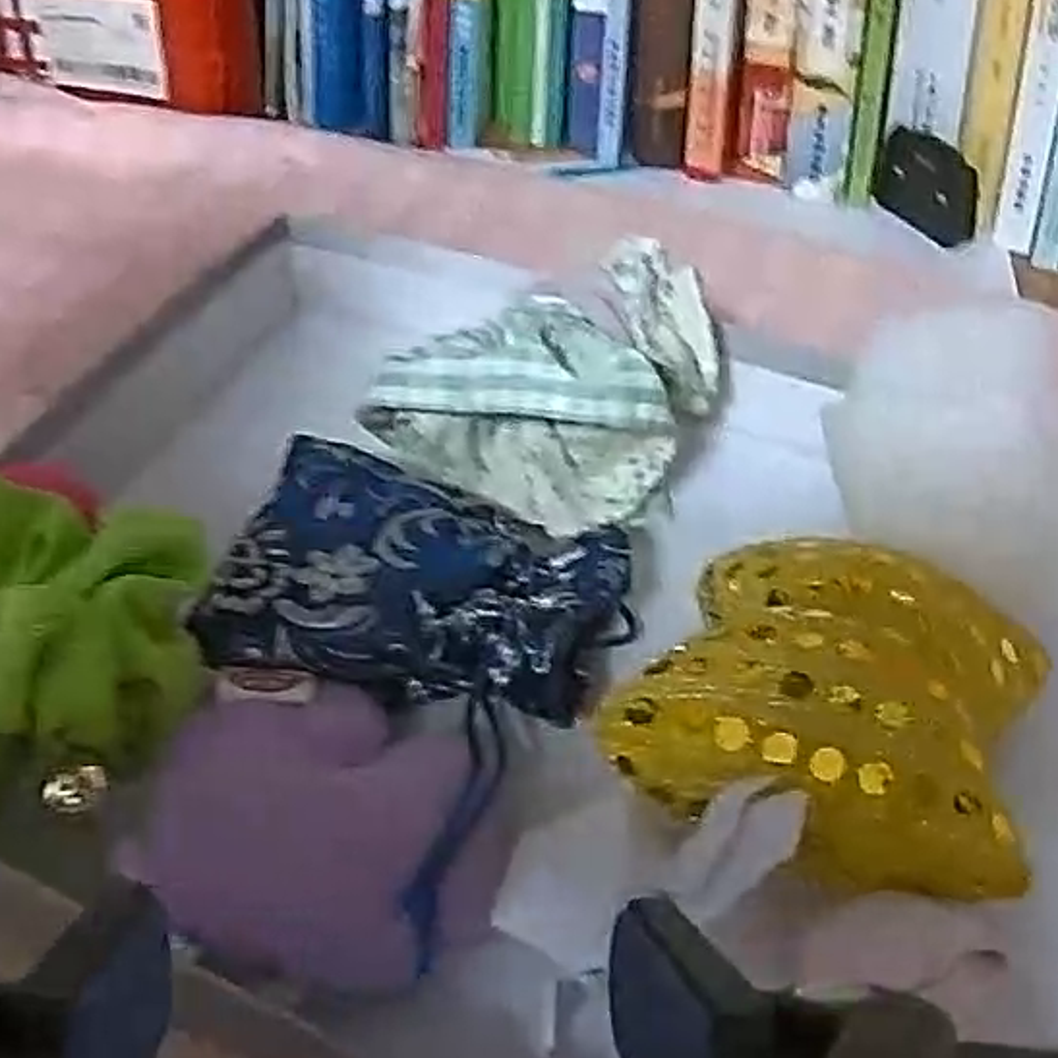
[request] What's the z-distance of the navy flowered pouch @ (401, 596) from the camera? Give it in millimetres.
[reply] 305 mm
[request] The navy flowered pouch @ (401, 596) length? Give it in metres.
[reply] 0.086 m
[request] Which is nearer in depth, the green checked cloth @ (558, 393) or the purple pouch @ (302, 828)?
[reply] the purple pouch
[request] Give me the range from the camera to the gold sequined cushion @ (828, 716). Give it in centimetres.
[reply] 24.3 cm
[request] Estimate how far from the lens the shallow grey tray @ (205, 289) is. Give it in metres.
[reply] 0.397 m
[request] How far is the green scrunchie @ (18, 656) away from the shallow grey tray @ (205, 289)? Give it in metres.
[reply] 0.169 m
